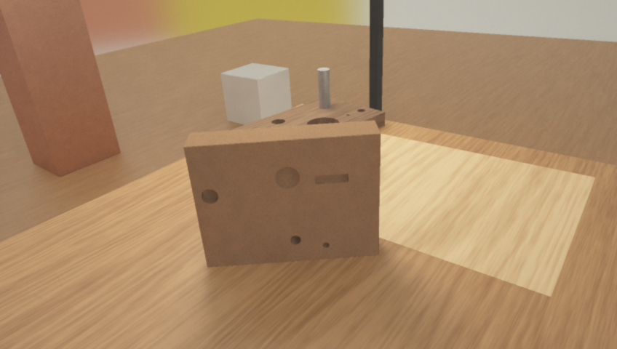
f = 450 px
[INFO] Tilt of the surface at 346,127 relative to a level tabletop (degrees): 0
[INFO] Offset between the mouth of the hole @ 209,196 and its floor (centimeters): 0.9
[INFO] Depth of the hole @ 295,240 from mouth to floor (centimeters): 1.1
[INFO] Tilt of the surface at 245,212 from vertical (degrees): 0
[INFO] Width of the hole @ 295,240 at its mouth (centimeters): 1.1
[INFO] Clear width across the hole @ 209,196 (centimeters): 1.6
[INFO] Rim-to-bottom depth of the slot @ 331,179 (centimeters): 0.4
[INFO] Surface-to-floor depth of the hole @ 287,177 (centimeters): 0.4
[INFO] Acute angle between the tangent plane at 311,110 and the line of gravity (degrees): 90
